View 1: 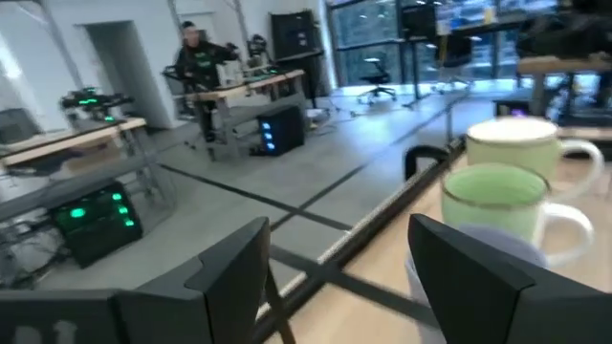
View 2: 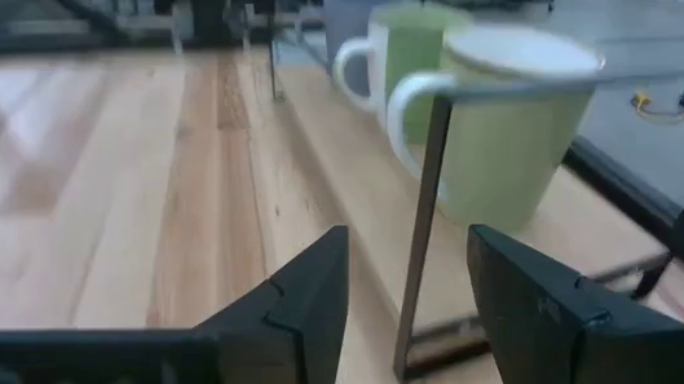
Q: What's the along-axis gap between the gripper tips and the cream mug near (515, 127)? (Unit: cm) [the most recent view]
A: roughly 15.2 centimeters
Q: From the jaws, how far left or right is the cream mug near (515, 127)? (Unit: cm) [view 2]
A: right 7.9 centimeters
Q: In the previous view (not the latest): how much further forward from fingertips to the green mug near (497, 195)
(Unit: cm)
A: roughly 15.1 centimeters
